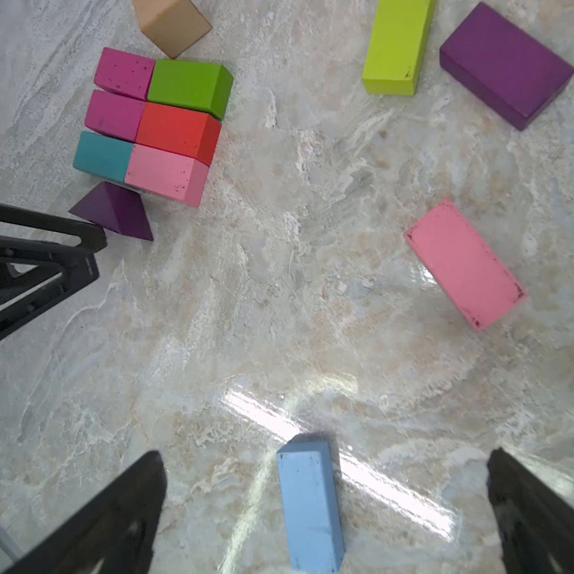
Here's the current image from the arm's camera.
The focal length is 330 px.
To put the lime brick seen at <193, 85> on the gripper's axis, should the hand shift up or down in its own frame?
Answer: up
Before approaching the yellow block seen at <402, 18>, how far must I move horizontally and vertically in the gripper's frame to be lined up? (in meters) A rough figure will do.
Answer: right: 0.04 m, then up: 0.13 m
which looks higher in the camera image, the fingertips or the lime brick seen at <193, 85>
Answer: the lime brick seen at <193, 85>
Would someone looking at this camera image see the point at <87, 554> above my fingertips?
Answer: no
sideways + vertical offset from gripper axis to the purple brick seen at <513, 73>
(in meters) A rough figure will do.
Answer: right: 0.09 m, then up: 0.10 m
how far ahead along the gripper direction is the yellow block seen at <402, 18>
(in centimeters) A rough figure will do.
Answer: 16 cm
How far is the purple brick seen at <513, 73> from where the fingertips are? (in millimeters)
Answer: 187 mm
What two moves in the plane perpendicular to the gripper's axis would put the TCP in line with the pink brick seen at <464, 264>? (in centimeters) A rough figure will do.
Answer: right: 7 cm, then up: 2 cm
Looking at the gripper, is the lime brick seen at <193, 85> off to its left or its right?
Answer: left
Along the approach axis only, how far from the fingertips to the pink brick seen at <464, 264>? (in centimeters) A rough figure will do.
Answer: 9 cm
